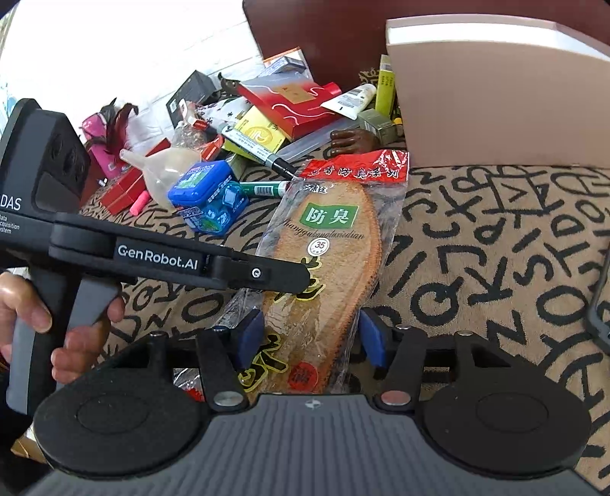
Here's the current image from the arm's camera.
the spot at (453, 204) distance from viewpoint: 0.203 m
the spot at (412, 142) camera distance: 0.232 m
closer one (the spot at (224, 18), the spot at (384, 111)): the spot at (384, 111)
viewer distance to the spot at (202, 208): 0.248 m
the spot at (264, 38) observed depth: 0.401 m
true distance the spot at (224, 18) to the spot at (285, 77): 0.207 m
viewer distance to the spot at (285, 77): 0.377 m
